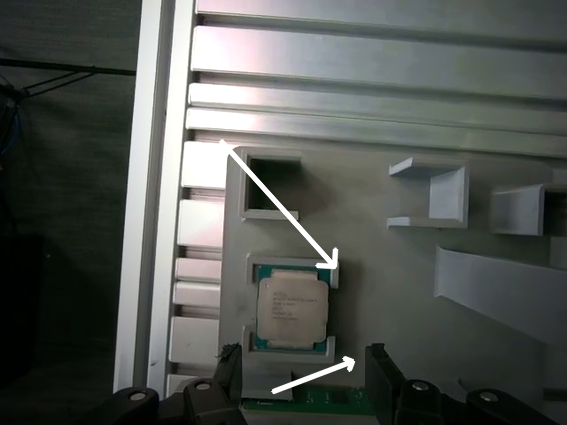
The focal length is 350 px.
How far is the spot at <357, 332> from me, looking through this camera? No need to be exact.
about 0.23 m

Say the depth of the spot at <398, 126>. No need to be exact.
about 0.24 m

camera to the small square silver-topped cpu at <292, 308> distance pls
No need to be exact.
about 0.22 m

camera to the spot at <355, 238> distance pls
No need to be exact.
about 0.23 m

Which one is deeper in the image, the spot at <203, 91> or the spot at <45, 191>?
the spot at <45, 191>

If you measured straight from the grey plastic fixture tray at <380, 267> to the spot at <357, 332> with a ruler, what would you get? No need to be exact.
about 0.05 m

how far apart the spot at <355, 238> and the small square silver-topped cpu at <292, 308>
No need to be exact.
about 0.06 m

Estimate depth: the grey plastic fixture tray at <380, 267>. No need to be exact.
about 0.23 m

